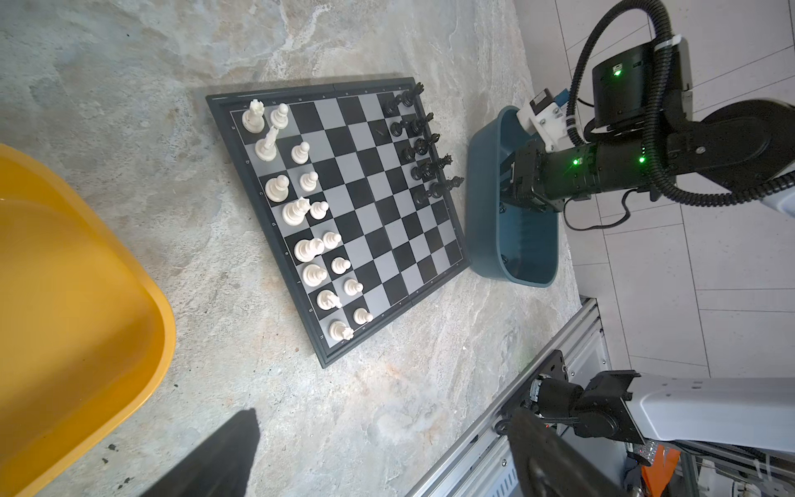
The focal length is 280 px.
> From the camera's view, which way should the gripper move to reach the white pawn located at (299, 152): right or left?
Left.
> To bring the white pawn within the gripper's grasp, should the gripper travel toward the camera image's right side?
No.
